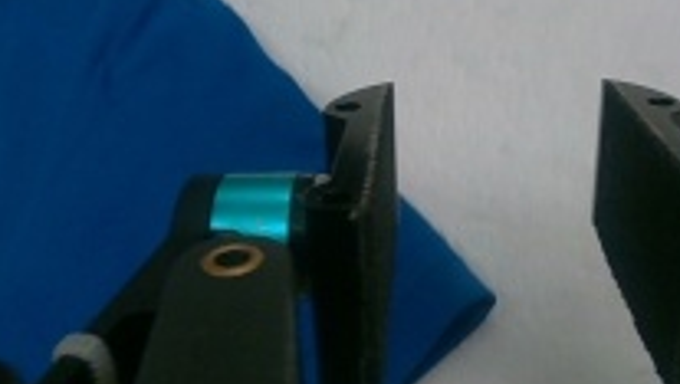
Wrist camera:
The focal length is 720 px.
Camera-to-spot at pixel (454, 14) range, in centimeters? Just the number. 18.6
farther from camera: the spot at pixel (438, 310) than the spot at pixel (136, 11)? no
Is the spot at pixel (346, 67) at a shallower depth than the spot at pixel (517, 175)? no
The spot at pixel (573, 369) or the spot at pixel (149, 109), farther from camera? spot at pixel (149, 109)
